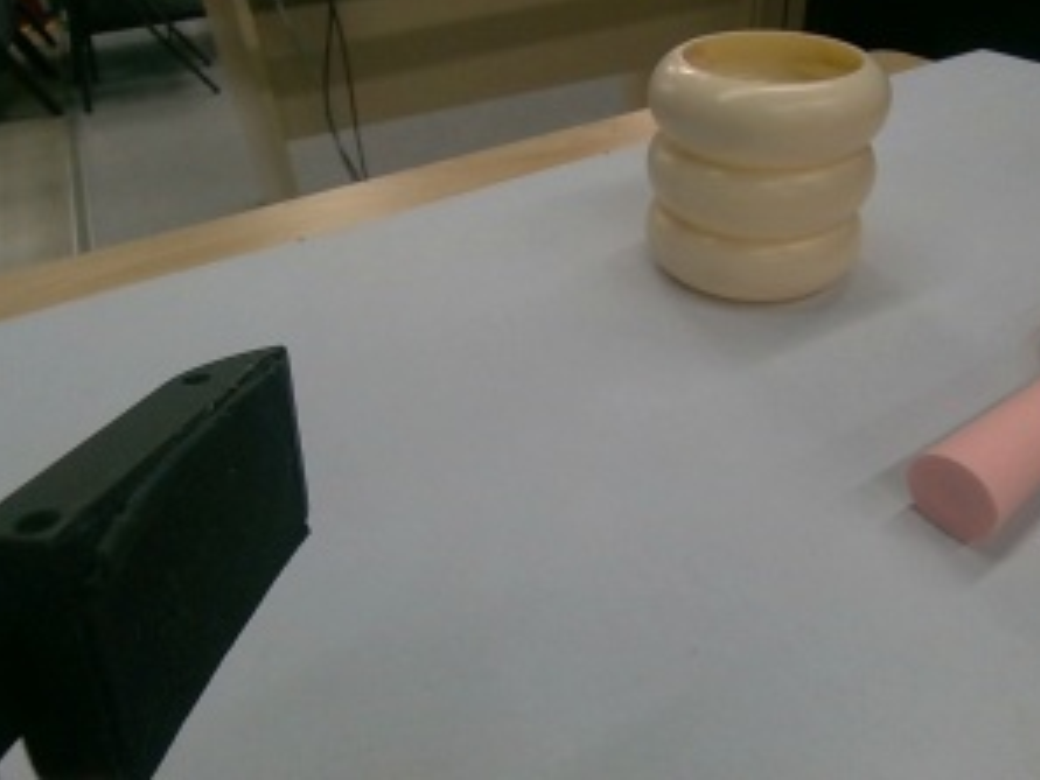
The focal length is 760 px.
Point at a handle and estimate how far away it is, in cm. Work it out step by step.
Position in the image: (985, 470)
Opposite edges: (984, 412), (1035, 488)
Span in pixels = √((1035 - 984)² + (488 - 412)²) = 92 px
Actual span ≈ 2.8 cm
Depth = focal length × actual span / span in pixels = 760 × 2.8 / 92 = 23.1 cm
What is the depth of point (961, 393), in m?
0.299
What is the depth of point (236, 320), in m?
0.352
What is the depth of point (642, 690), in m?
0.205
